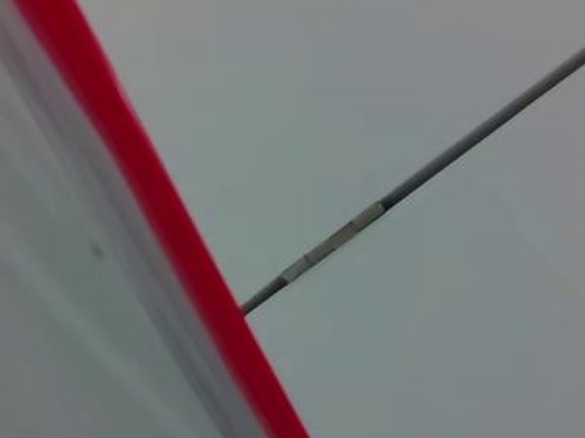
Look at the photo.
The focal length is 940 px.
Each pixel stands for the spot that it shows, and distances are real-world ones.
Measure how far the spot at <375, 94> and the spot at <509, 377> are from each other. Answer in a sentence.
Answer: My estimate is 0.093 m.
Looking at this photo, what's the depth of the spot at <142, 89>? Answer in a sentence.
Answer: The camera is 0.330 m from the spot at <142, 89>.
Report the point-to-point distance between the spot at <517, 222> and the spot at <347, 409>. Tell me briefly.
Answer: Approximately 0.078 m.
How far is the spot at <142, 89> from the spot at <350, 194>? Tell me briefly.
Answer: ~0.086 m
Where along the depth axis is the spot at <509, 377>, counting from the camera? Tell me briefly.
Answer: Roughly 0.273 m.
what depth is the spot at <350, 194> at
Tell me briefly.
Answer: Roughly 0.298 m.
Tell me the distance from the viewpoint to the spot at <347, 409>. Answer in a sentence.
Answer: It's 0.297 m away.
